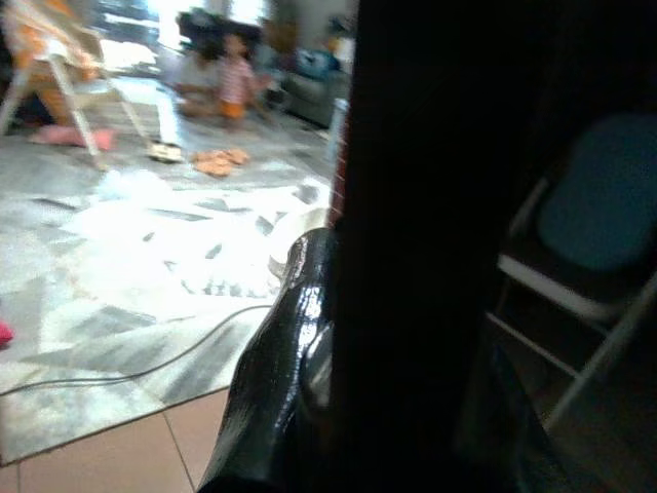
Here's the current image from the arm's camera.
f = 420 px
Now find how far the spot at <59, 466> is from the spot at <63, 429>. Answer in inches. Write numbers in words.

four inches

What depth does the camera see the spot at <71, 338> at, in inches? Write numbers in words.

forty-seven inches

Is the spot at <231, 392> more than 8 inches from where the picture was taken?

no

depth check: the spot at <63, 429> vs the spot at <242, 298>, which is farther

the spot at <242, 298>

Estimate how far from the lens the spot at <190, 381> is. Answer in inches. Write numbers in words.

forty-four inches

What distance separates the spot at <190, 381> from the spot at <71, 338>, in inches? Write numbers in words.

fifteen inches

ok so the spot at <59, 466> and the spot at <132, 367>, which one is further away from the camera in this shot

the spot at <132, 367>

